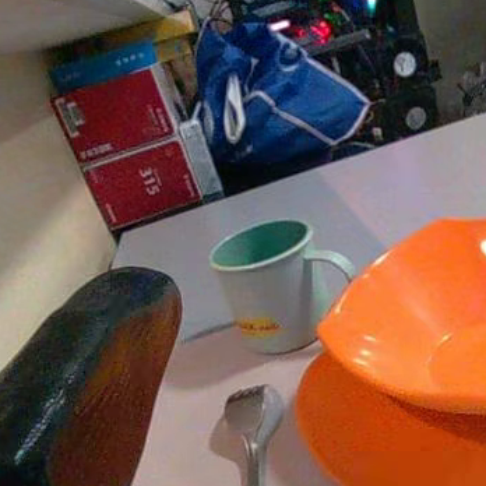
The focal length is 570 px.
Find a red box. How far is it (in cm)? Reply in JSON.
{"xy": [136, 186], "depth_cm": 83.9}
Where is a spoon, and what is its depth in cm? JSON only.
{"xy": [254, 409], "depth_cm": 35.6}
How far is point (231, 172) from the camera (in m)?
0.920
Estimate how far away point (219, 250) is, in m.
0.437
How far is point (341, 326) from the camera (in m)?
0.329
